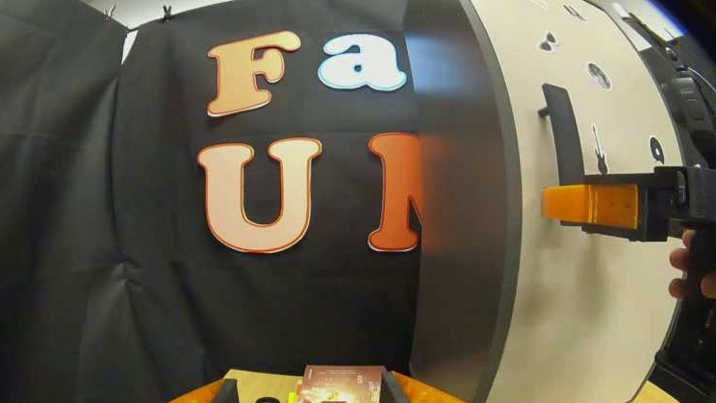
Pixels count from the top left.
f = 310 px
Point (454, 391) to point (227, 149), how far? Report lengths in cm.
77.9 cm

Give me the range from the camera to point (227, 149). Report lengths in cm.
75.4 cm

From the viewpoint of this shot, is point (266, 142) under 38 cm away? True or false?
false

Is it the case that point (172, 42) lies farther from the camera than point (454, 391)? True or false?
true

